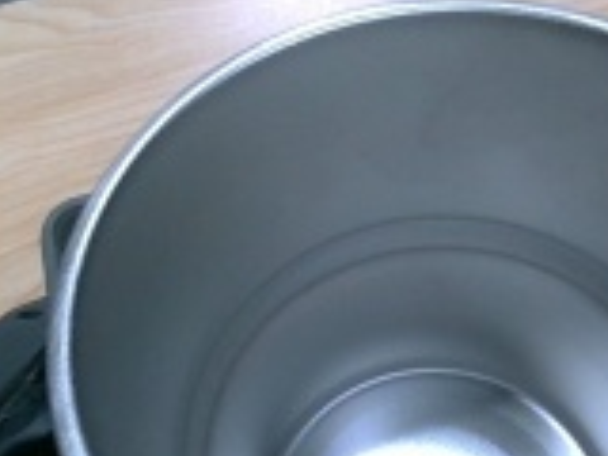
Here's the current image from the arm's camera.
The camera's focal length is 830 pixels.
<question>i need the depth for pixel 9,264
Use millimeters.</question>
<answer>Approximately 249 mm.</answer>
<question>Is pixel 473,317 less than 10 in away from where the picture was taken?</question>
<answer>Yes</answer>
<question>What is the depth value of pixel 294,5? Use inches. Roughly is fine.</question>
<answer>I'd estimate 12 in.</answer>
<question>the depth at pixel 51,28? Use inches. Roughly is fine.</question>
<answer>Depth: 12 in.</answer>
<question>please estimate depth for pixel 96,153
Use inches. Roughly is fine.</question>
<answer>About 11 in.</answer>
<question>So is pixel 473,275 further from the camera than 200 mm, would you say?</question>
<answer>No</answer>
